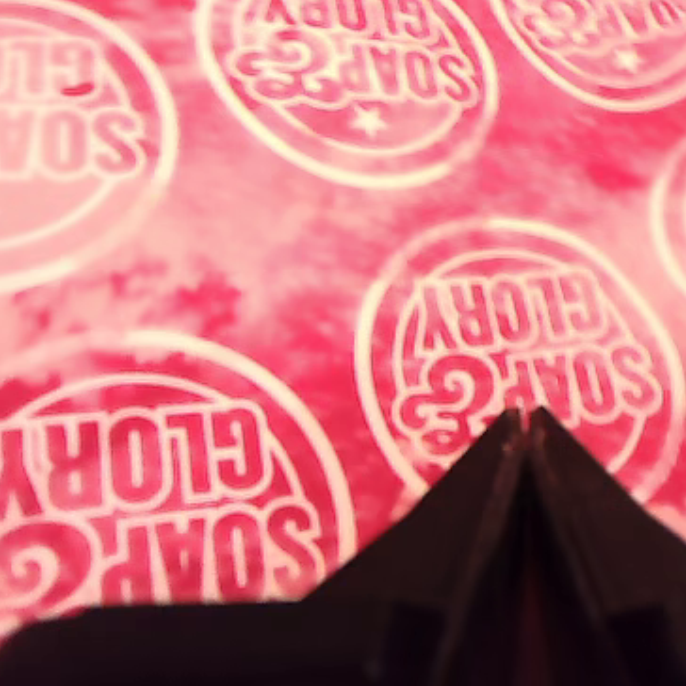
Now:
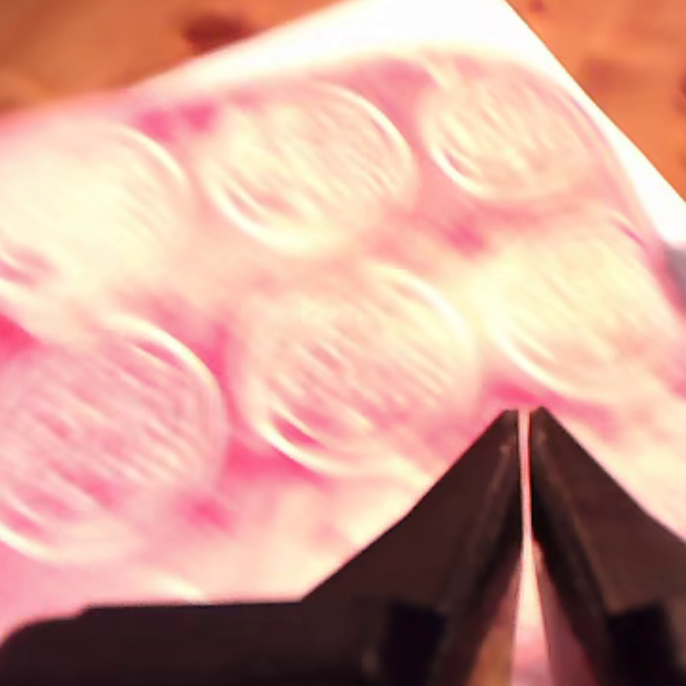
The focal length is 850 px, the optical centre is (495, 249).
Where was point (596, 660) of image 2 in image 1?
on the gripper
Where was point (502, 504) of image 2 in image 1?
on the gripper
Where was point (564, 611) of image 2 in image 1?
on the gripper
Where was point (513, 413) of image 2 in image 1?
on the gripper
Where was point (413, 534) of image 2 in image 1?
on the gripper
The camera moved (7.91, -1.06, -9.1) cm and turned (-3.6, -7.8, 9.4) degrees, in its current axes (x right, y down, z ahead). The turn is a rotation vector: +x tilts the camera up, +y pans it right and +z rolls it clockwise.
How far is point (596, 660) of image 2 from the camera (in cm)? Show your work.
Match in image 1: it moves with the camera, so can't triangulate
Depth ≈ 8.1 cm
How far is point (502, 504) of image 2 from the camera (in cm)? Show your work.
Match in image 1: it moves with the camera, so can't triangulate
Depth ≈ 10.3 cm
